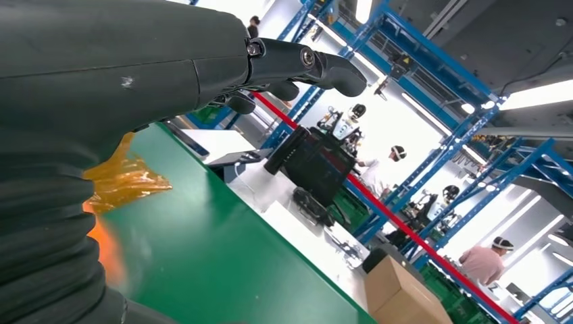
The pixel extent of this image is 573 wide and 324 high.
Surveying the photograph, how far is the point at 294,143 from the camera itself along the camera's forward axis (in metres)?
1.162
